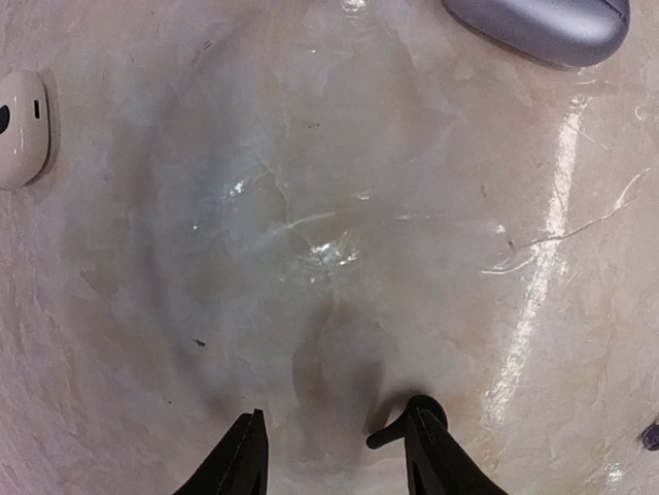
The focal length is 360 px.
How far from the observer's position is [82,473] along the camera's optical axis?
0.534ft

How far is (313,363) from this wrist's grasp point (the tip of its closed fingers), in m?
0.03

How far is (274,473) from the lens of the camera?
134 mm

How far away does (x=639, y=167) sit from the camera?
0.304ft

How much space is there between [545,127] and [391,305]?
7.6 cm

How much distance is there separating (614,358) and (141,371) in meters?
0.19

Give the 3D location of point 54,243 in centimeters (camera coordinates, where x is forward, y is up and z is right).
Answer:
(13.4, 0.2, -12.7)

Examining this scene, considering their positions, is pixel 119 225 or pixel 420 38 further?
pixel 119 225

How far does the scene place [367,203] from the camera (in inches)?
4.35

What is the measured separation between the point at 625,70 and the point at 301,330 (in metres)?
0.15

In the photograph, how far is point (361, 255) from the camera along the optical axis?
0.11m

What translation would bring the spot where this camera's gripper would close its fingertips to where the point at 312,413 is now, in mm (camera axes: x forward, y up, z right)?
(31, -10, -8)

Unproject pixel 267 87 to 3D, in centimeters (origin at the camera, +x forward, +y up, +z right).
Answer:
(10.9, 5.2, -2.0)

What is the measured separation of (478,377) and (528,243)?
4.9 cm

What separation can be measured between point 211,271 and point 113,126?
0.232 feet

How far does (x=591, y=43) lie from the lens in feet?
0.24

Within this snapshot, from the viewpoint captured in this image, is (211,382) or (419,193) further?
(211,382)

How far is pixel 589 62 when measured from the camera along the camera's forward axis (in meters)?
0.08

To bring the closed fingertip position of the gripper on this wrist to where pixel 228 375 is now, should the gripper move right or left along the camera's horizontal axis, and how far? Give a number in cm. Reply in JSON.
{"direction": "left", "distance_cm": 4.0}

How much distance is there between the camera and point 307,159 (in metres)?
0.11

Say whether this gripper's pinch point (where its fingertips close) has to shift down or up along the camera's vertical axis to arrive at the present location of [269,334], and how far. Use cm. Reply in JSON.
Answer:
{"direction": "up", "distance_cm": 2.1}

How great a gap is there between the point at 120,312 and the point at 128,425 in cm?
6.2

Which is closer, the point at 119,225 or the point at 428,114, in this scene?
the point at 428,114

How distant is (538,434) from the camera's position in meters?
0.11

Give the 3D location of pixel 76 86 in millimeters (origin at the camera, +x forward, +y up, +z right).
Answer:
(120, 70, -110)
